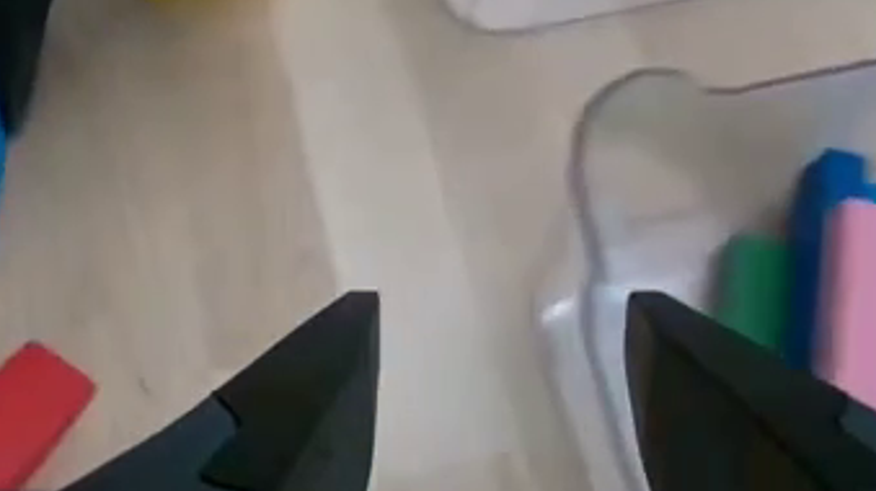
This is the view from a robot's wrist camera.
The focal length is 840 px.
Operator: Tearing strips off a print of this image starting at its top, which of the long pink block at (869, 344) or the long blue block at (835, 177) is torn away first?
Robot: the long blue block
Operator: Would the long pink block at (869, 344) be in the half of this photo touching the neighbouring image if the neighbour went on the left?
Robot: no
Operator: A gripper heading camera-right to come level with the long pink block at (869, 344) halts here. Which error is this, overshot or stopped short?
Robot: stopped short
